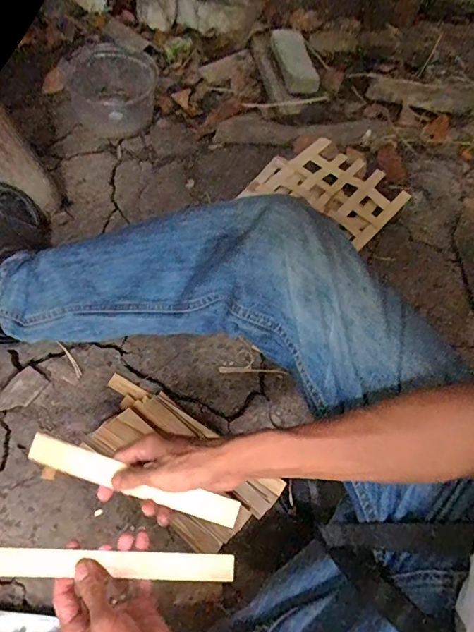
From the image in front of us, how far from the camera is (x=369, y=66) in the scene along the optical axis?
39.70 inches

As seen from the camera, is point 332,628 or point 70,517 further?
point 70,517

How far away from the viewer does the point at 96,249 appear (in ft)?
1.755

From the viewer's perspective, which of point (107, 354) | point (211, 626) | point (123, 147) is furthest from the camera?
point (123, 147)

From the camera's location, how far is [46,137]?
898 millimetres

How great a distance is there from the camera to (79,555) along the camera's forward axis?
17.06 inches

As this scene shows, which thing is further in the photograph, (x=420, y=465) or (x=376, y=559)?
(x=376, y=559)

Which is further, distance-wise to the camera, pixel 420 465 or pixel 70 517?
pixel 70 517

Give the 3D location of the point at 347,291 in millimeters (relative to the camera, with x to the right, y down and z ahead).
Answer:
(103, -23, 418)

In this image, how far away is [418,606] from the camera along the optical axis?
1.168ft

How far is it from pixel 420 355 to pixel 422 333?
0.023 m

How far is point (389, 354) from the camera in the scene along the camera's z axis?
416mm

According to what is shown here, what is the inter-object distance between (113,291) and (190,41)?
74.9 cm

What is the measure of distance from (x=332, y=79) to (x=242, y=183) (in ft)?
1.256

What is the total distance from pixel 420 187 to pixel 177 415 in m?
0.672

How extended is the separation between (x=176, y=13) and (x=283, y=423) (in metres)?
0.931

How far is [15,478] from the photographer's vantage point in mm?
625

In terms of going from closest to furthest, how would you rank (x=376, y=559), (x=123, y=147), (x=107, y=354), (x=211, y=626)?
(x=376, y=559) → (x=211, y=626) → (x=107, y=354) → (x=123, y=147)

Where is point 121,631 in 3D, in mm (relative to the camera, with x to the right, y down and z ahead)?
(-96, 263, 371)

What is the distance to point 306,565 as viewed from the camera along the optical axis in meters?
0.474

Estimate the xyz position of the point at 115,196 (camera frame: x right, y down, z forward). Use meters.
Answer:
(-0.229, -0.225, 0.839)

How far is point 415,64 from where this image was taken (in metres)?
1.094

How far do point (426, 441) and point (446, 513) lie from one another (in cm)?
8.4
